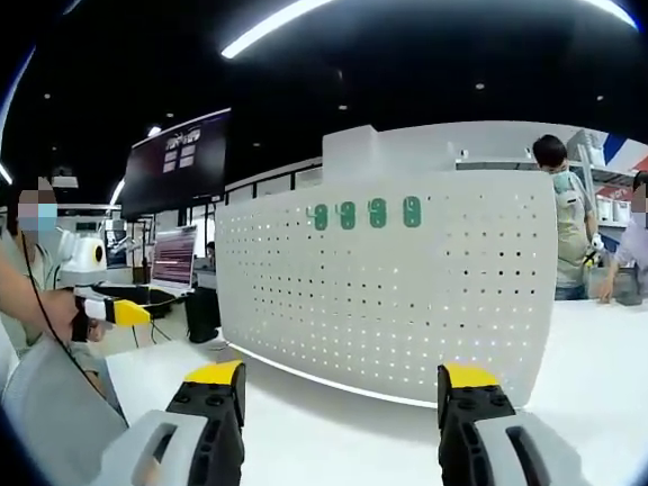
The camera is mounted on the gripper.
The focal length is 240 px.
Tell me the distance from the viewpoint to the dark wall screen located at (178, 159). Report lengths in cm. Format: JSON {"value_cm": 73.7}
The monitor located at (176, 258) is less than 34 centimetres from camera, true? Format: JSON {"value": false}
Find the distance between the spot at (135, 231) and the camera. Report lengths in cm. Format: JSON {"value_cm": 367.8}
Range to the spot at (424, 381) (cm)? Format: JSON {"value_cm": 30.5}
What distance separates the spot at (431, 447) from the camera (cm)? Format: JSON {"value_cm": 20.3}
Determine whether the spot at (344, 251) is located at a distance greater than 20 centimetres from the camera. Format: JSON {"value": true}
